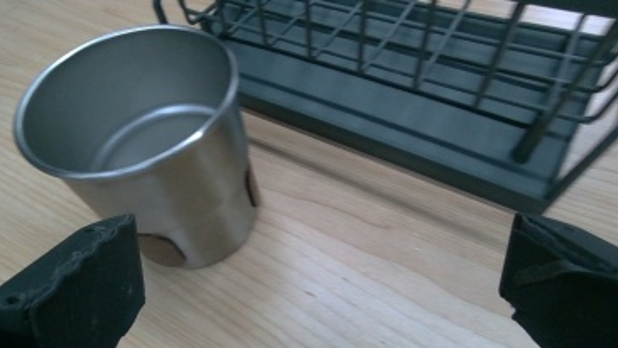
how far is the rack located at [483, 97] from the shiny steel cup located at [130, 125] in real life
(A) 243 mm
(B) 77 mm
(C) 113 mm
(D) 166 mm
D
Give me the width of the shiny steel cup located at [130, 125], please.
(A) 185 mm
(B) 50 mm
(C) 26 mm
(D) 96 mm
D
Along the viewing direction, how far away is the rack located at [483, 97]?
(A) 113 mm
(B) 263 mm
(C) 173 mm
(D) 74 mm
C
